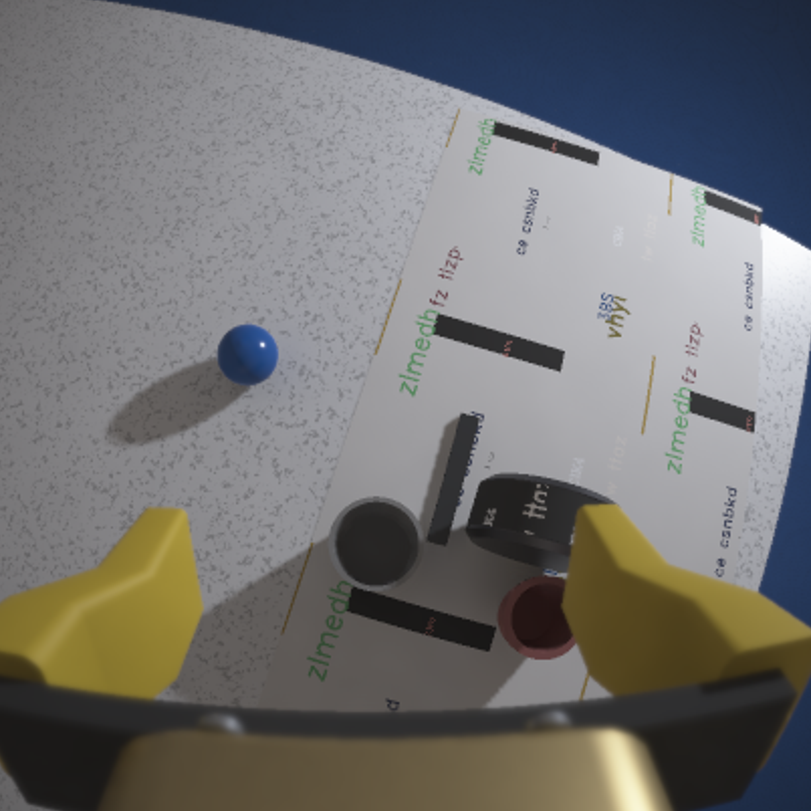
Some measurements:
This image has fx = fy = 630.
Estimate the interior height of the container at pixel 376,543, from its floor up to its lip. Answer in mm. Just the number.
40

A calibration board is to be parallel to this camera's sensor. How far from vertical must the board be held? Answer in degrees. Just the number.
72

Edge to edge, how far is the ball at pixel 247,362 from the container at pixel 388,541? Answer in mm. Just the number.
98

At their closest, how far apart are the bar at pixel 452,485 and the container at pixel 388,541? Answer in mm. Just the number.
7

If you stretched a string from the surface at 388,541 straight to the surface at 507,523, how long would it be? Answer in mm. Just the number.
90

